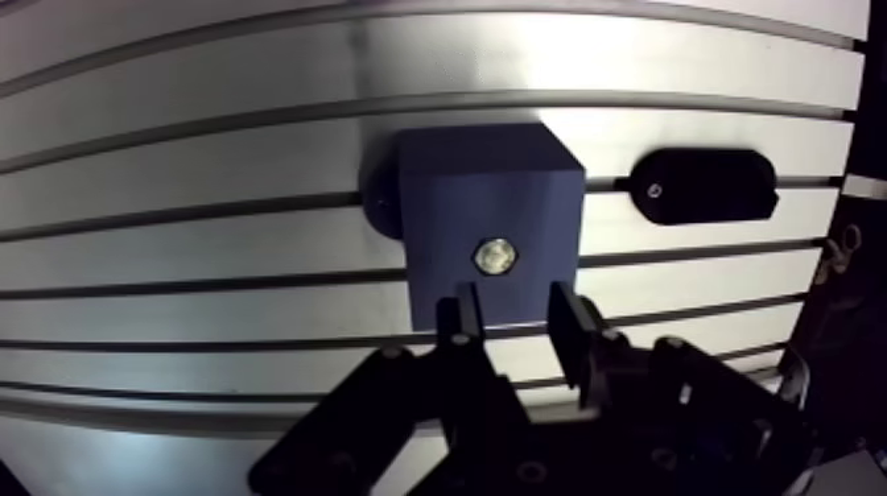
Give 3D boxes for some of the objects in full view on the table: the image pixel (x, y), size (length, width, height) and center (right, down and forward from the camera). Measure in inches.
- black plastic part: [675, 186]; [3.7, 1.6, 1.4]; [5.9, -1.4, 10.2] in

